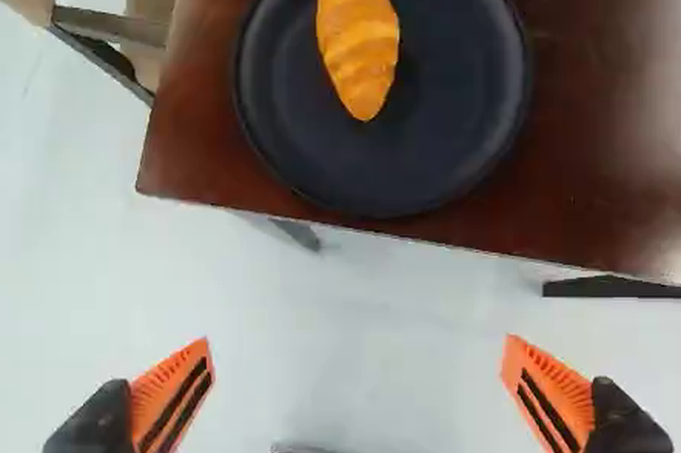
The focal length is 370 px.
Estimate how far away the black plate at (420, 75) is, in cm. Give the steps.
Actual size ~ 25.1 cm
Endpoints: (234, 75), (527, 75)
Size in pixels = 527 - 234 = 293 px
Depth = focal length * actual size / size in pixels = 370 * 25.1 / 293 = 31.7 cm
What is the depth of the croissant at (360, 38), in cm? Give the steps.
Actual size ~ 6.4 cm
Endpoints: (318, 38), (398, 38)
Size in pixels = 398 - 318 = 80 px
Depth = focal length * actual size / size in pixels = 370 * 6.4 / 80 = 29.6 cm
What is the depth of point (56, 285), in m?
1.039
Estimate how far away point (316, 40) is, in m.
0.329
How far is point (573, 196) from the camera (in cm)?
32.0
